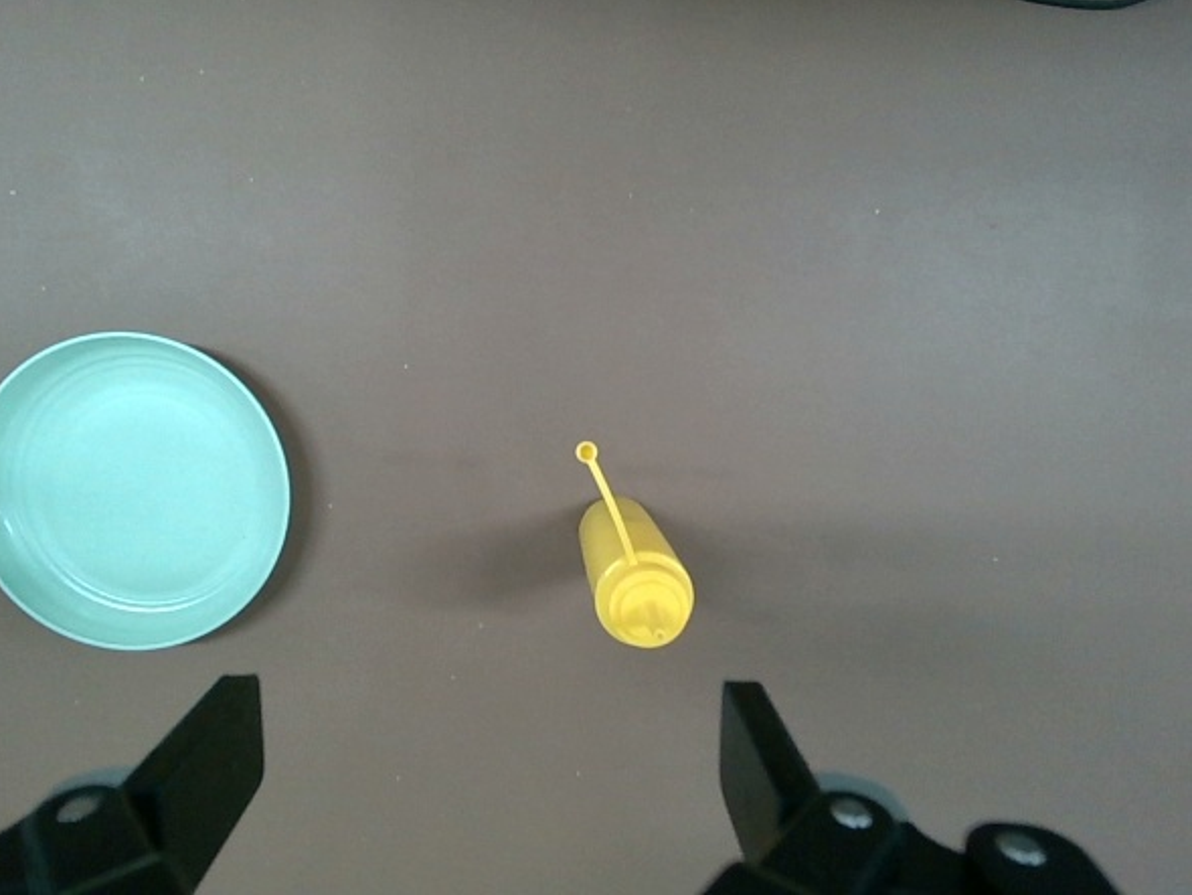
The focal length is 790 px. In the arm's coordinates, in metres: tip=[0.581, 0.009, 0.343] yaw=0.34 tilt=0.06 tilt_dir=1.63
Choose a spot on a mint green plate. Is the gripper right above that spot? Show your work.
Mint green plate: at (128, 495)
Going straight down, the gripper lands at: (518, 475)
Offset right in the image ≈ -0.250 m
Offset up in the image ≈ -0.008 m
Image right, in the arm's axes = (cos(yaw), sin(yaw)) = (cos(0.34), sin(0.34)) = (0.943, 0.333)
Image up, in the arm's axes = (-sin(yaw), cos(yaw)) = (-0.333, 0.943)
Move = offset right × image right + offset up × image up = -0.250 × (0.943, 0.333) + (-0.008) × (-0.333, 0.943) = (-0.233, -0.091) m
New position = tip + move = (0.581, 0.009) + (-0.233, -0.091) = (0.348, -0.082) m
Length of the move = √((-0.233)² + (-0.091)²) = 0.250 m
Lined up (within 0.02 m)? 0.250 ≥ 0.02, so no
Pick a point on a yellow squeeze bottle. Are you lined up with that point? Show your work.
Yellow squeeze bottle: at (640, 586)
Going straight down, the gripper lands at: (518, 475)
Offset right in the image ≈ 0.057 m
Offset up in the image ≈ -0.033 m
Image right, in the arm's axes = (cos(yaw), sin(yaw)) = (cos(0.34), sin(0.34)) = (0.943, 0.333)
Image up, in the arm's axes = (-sin(yaw), cos(yaw)) = (-0.333, 0.943)
Move = offset right × image right + offset up × image up = 0.057 × (0.943, 0.333) + (-0.033) × (-0.333, 0.943) = (0.065, -0.012) m
New position = tip + move = (0.581, 0.009) + (0.065, -0.012) = (0.646, -0.003) m
Length of the move = √(0.065² + (-0.012)²) = 0.066 m
Lined up (within 0.02 m)? 0.066 ≥ 0.02, so no
